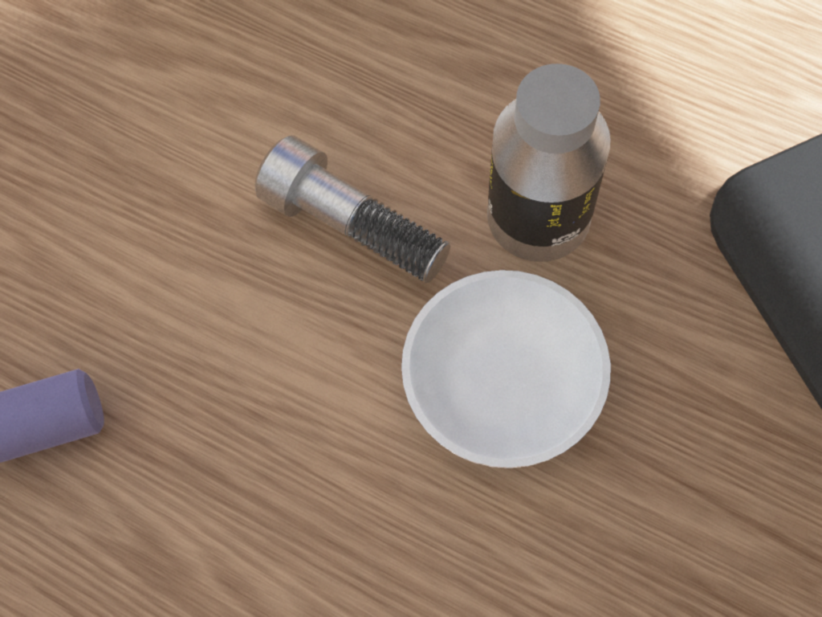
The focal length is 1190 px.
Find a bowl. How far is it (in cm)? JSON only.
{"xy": [506, 369], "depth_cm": 48.1}
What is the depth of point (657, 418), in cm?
47.6
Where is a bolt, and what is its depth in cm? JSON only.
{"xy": [345, 207], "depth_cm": 48.7}
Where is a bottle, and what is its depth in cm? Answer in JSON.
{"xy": [547, 164], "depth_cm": 43.7}
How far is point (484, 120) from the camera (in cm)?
53.0
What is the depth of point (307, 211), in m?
0.499
